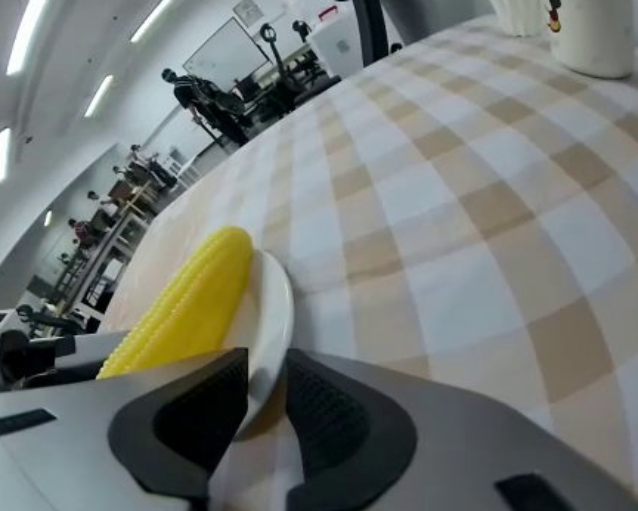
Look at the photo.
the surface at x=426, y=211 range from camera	0.116 m
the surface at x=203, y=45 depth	1.486 m
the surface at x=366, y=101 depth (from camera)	0.219 m
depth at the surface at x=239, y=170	0.301 m
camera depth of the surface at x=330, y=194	0.164 m
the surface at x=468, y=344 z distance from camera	0.077 m
